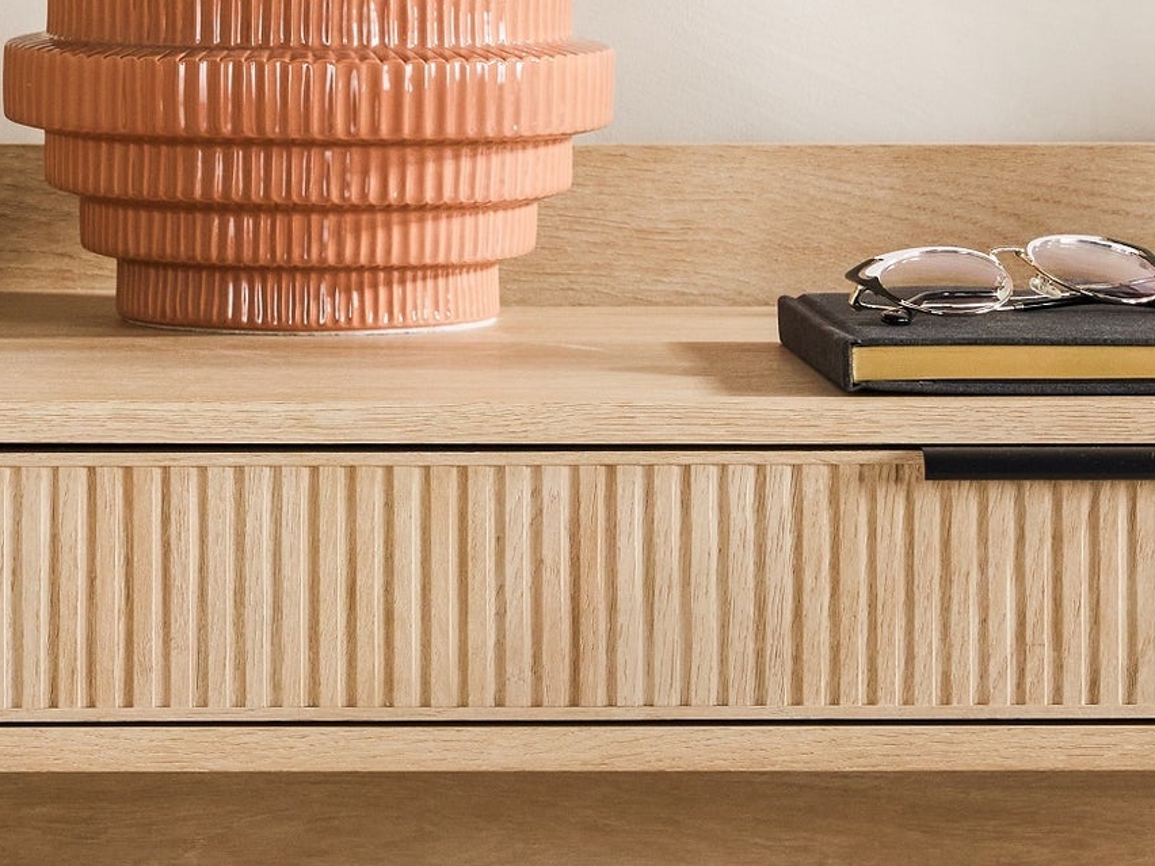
is the black notebook closer than 4 metres to the camera
[A] Yes [B] No
A
Estimate the distance that separates the black notebook located at 1029,347 and the eyeglasses located at 1005,278.
[A] 0.3 metres [B] 0.1 metres [C] 0.2 metres [D] 0.6 metres
B
What's the spatial distance between the point at 481,35 and the point at 284,865?
[A] 1.0 metres [B] 0.4 metres [C] 0.3 metres [D] 0.7 metres
B
Depth estimate for the orange ceramic lamp base located at 308,80, please.
[A] 0.4 metres [B] 3.5 metres [C] 1.8 metres [D] 0.9 metres
C
Report the depth value at the eyeglasses.
[A] 1.8 metres [B] 2.8 metres [C] 4.4 metres [D] 1.1 metres
A
Let me know whether the point at 502,512 is farther from the camera than 0.69 metres.
[A] Yes [B] No
A
Is the point at 11,434 more remote from the camera than the point at 284,865?
[A] Yes [B] No
B
Give the 3D distance separating the point at 11,434 and the orange ceramic lamp base located at 308,80.
[A] 0.3 metres [B] 0.5 metres [C] 0.2 metres
C
